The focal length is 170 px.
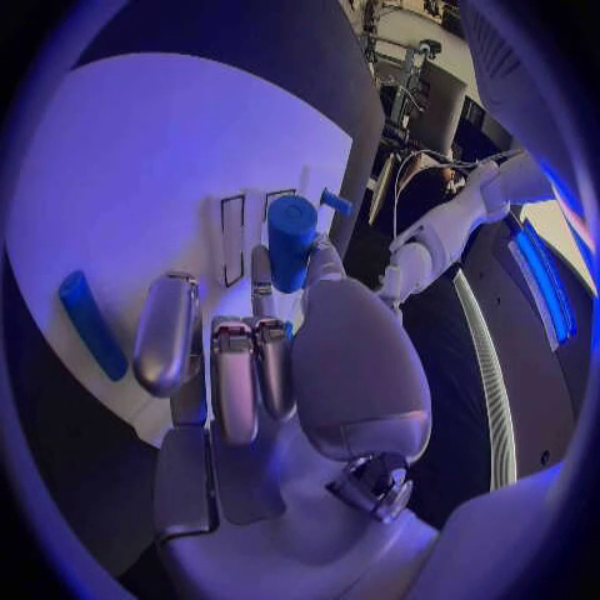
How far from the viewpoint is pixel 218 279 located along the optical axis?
5.05 inches

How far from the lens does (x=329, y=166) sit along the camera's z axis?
209 mm

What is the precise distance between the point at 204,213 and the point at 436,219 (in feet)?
1.392

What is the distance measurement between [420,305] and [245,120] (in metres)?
1.934

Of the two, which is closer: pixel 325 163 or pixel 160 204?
pixel 160 204

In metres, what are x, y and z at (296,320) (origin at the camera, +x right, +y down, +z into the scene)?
(0.003, 0.038, 0.391)

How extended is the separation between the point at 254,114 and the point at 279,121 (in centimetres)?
2.8

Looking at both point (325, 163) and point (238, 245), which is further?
point (325, 163)

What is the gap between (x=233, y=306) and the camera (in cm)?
16.2

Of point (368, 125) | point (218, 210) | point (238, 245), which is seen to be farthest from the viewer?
point (368, 125)

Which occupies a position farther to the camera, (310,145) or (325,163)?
(325,163)

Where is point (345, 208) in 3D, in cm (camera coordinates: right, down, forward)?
(6.7, -9.9, 20.7)

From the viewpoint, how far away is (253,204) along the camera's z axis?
11.1cm

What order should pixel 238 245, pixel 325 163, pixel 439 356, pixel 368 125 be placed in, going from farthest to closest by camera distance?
pixel 439 356, pixel 368 125, pixel 325 163, pixel 238 245

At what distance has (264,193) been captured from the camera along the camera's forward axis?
0.113 m

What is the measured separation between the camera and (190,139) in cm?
6.4

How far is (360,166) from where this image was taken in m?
0.366

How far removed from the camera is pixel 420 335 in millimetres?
1228

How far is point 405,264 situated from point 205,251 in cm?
34.6

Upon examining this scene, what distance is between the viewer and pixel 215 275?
0.125 meters

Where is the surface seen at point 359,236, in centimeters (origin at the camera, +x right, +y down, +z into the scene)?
(74.3, -59.1, 182.9)

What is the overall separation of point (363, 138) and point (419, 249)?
231 mm

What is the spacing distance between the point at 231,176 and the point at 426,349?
1.612 m
